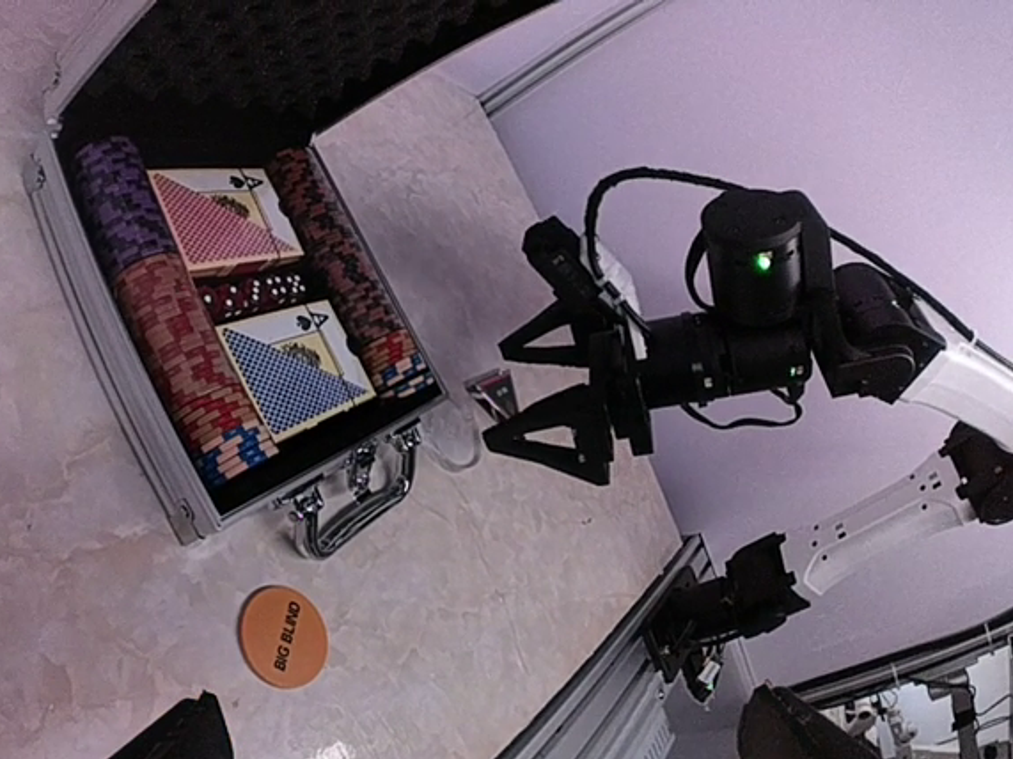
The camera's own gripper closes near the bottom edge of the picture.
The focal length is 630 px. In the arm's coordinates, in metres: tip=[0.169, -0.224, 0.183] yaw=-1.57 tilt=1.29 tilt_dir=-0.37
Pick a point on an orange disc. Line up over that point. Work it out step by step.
Orange disc: at (282, 625)
Where the gripper would land: (107, 753)
Offset right in the picture ≈ 0.073 m
Offset up in the picture ≈ 0.077 m
Picture right, in the arm's axes = (cos(yaw), sin(yaw)) = (cos(-1.57), sin(-1.57)) = (0.001, -1.000)
Picture up, in the arm's axes = (-sin(yaw), cos(yaw)) = (1.000, 0.001)
Move = offset right * picture right + offset up * picture up = 0.073 * (0.001, -1.000) + 0.077 * (1.000, 0.001) = (0.077, -0.073) m
Target = tip + move = (0.169, -0.224) + (0.077, -0.073) = (0.246, -0.297) m
Distance to move = sqrt(0.077^2 + (-0.073)^2) = 0.106 m
Lined up before the move (within 0.02 m)? 0.106 >= 0.02, so no
